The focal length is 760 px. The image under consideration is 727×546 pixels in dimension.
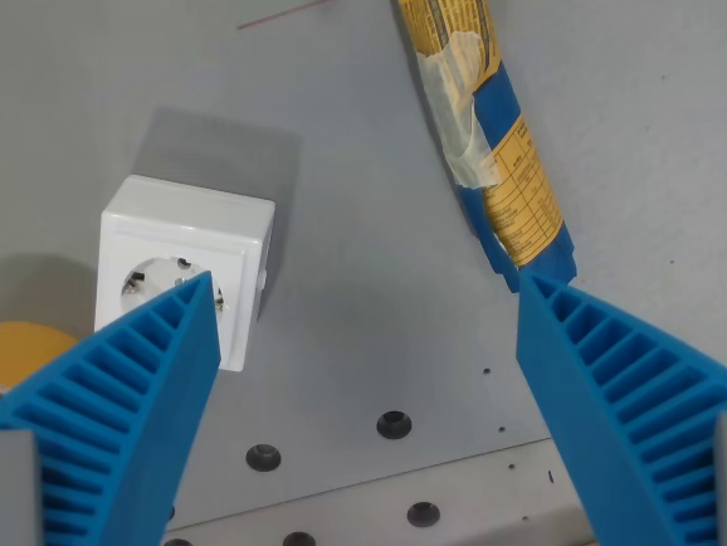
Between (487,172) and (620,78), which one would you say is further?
(620,78)

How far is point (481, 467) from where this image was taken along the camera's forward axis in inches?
15.76

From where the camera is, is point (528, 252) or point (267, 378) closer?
point (528, 252)

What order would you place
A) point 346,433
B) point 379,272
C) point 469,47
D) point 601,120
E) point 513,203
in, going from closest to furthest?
1. point 469,47
2. point 513,203
3. point 601,120
4. point 379,272
5. point 346,433

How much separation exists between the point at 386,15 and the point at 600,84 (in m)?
0.093

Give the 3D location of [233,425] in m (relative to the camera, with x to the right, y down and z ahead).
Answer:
(-0.066, 0.078, 0.386)

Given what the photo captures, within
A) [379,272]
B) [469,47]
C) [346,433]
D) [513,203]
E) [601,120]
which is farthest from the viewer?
[346,433]

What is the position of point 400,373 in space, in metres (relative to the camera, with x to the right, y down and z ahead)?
(0.018, 0.050, 0.375)

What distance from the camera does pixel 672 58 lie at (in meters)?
0.315

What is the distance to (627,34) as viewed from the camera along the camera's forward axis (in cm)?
31.1

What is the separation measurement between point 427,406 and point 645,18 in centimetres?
20.3

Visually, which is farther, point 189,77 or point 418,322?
point 418,322

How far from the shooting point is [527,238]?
310mm

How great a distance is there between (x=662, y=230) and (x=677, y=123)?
4.9 cm

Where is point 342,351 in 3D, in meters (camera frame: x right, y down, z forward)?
(-0.010, 0.038, 0.370)

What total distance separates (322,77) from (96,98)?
94mm

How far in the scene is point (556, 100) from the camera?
1.054ft

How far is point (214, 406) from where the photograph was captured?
0.381 meters

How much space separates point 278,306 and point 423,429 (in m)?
0.101

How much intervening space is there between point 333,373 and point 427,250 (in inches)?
3.09

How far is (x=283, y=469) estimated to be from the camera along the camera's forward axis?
0.398 meters

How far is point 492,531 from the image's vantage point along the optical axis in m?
0.418

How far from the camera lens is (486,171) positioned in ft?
0.971
